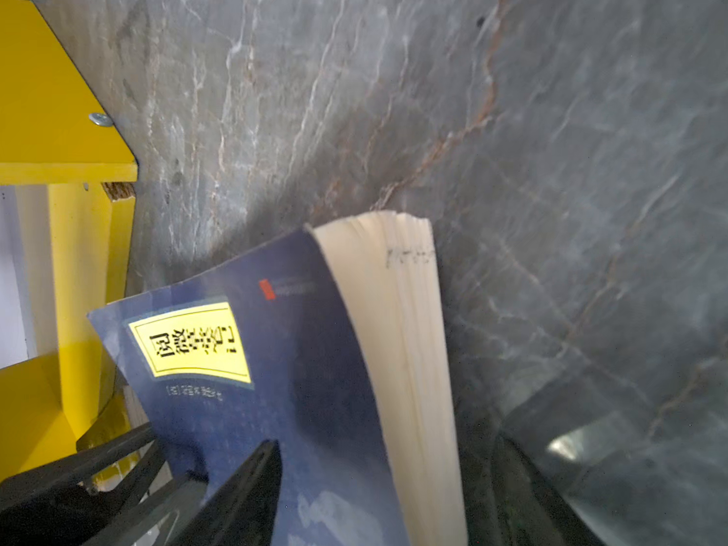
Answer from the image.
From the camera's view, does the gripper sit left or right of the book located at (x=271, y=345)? right
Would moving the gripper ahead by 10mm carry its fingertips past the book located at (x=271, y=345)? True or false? false
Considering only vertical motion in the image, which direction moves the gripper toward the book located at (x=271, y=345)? up
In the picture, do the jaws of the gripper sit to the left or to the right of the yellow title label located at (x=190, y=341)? right
